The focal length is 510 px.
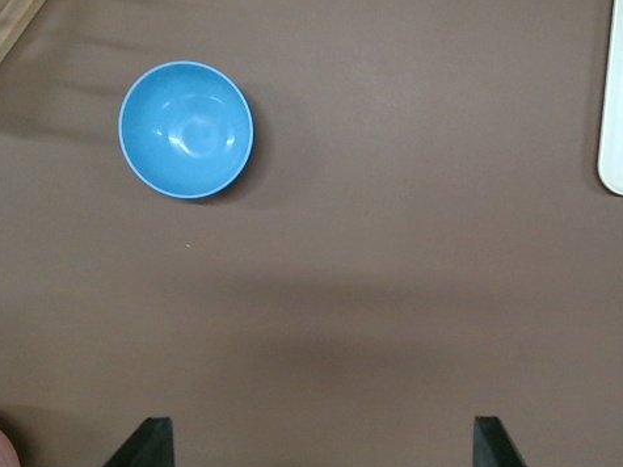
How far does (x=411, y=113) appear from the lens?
54.4 centimetres

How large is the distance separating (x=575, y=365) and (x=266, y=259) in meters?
0.373

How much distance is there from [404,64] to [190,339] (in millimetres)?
388

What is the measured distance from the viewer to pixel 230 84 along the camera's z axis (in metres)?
0.511

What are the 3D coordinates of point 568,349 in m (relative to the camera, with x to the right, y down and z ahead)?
(0.294, 0.133, 0.555)

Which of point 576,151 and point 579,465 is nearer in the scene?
point 576,151

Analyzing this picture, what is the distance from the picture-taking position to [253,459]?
60.5 centimetres

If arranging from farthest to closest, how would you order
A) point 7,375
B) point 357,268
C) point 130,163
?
1. point 7,375
2. point 357,268
3. point 130,163

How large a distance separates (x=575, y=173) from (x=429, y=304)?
0.216m

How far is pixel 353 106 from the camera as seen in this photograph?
0.549 metres

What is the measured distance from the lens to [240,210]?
0.573 m

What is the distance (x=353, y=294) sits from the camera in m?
0.572

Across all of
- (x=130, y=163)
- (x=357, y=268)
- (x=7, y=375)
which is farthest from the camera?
(x=7, y=375)

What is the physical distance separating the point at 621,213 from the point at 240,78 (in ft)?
1.456

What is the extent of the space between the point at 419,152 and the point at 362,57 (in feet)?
0.390

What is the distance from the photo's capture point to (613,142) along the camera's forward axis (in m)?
0.524

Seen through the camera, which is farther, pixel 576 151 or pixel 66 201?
pixel 66 201

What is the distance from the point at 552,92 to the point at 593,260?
0.192 meters

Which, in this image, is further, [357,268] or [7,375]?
[7,375]

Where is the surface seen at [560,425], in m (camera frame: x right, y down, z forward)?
(0.291, 0.225, 0.566)

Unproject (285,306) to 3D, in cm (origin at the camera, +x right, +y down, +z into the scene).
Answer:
(-2.9, 8.2, 58.1)

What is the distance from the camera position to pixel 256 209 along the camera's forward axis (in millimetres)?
571

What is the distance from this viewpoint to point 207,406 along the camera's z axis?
0.603m
